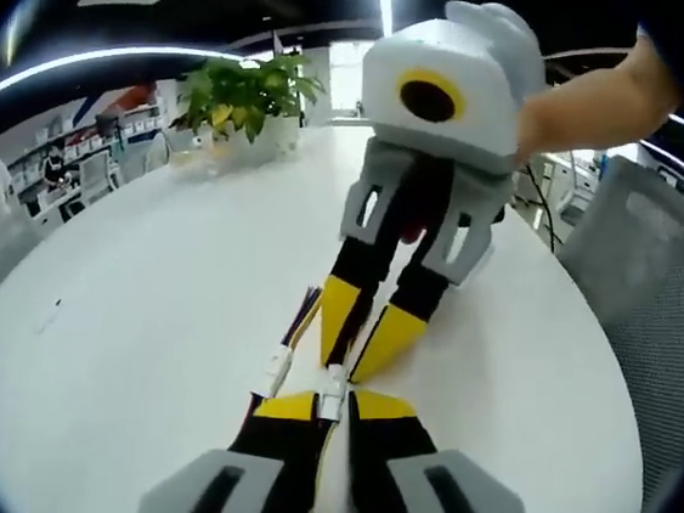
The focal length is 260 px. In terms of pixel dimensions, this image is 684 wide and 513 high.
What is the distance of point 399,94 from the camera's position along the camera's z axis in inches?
3.59

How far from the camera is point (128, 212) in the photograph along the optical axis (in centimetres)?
40.5

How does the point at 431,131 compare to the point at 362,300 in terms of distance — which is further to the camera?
the point at 362,300

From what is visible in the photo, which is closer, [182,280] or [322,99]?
[182,280]

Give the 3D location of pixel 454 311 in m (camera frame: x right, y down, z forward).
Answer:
(0.083, 0.039, 0.172)

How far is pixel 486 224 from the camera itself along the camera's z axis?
112 mm

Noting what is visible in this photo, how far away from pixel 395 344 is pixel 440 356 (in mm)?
44

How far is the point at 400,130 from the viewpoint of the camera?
11.4cm

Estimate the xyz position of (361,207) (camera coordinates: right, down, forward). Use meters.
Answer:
(0.011, -0.027, 0.139)

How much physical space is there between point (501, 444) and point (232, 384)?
0.502 feet

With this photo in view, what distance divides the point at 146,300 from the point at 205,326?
8.2cm

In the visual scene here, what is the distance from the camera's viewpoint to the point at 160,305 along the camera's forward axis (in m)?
0.175

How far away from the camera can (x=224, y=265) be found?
0.224 meters

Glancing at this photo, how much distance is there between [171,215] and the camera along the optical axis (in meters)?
0.345

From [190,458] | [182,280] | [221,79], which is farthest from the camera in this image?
[221,79]

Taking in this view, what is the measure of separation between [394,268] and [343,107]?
5725 millimetres

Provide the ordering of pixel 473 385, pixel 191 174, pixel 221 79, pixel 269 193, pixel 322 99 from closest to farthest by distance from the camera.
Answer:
pixel 473 385
pixel 269 193
pixel 221 79
pixel 191 174
pixel 322 99

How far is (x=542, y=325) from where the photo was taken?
15.3 cm

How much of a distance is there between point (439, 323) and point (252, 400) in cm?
12.8

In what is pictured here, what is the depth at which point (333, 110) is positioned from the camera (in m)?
4.963

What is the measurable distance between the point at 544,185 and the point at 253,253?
3.738m

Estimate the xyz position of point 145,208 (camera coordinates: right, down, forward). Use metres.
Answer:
(-0.397, -0.105, 0.402)
